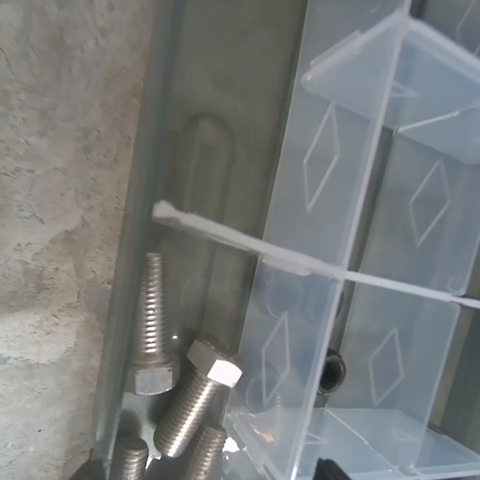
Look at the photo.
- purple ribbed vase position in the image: No purple ribbed vase in view.
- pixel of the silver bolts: (193,403)
